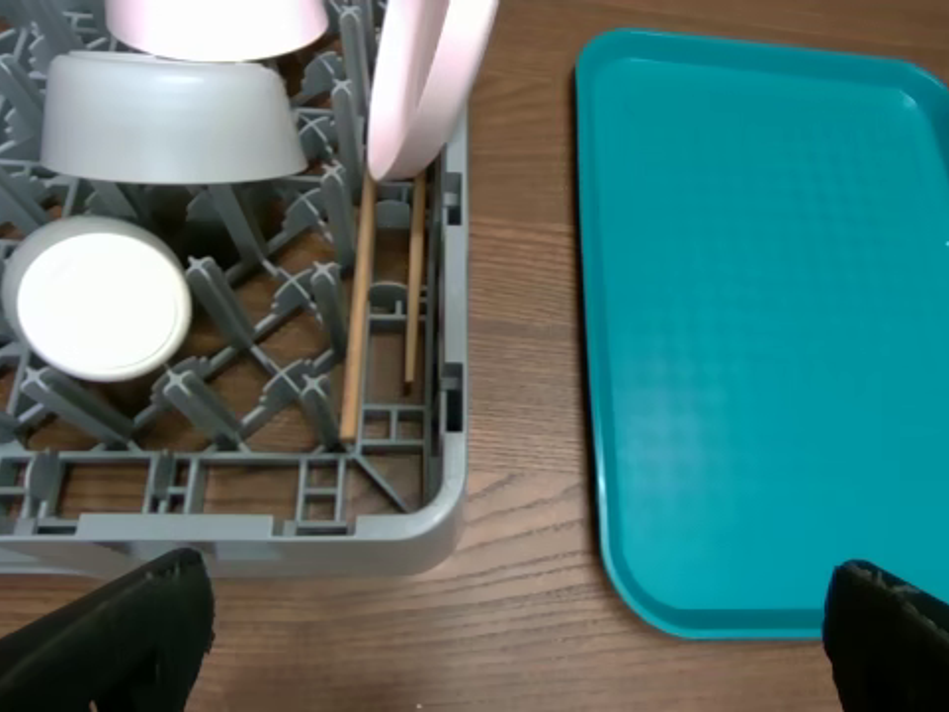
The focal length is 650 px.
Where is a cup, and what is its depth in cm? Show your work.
Pixel: (97, 299)
Edge pixels: (52, 366), (144, 228)
Apparent span = √((144 − 52)² + (366 − 228)²) = 166 px
Actual span ≈ 6.1 cm
Distance from the camera = focal length × actual span / apparent span = 650 × 6.1 / 166 = 23.9 cm
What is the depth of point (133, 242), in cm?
24.1
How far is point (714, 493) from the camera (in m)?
0.362
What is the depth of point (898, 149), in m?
0.484
